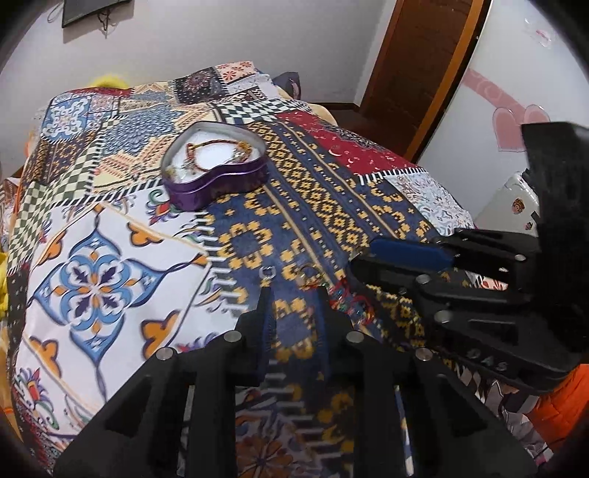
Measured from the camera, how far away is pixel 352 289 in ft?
0.506

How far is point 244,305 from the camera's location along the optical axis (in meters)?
0.141

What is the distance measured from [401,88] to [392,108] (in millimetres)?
207

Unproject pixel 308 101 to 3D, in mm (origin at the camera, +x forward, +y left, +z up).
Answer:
(1664, -116, 1143)

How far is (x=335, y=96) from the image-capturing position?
1748 millimetres

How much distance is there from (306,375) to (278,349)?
0.024m

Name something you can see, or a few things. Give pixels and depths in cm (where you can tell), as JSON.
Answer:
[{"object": "wooden door", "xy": [424, 63], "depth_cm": 112.2}, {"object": "small silver ring", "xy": [268, 273]}, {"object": "red beaded bracelet", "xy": [349, 303]}, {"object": "patterned bedspread", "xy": [110, 228], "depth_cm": 14.9}, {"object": "purple heart-shaped tin", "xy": [215, 171], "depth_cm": 17.3}]

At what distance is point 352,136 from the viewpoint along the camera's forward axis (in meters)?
0.290

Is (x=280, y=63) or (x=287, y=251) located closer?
(x=287, y=251)

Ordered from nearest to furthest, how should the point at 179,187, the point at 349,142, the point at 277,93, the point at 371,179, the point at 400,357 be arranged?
the point at 400,357, the point at 179,187, the point at 371,179, the point at 349,142, the point at 277,93

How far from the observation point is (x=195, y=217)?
0.182 m

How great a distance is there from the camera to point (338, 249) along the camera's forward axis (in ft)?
0.560

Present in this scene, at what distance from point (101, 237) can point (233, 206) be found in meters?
0.125

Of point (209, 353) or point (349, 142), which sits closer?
point (209, 353)

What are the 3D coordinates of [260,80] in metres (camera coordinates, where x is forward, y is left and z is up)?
(0.547, 0.101, 0.464)

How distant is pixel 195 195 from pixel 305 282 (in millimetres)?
114

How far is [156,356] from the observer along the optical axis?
62mm

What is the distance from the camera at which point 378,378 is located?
56mm
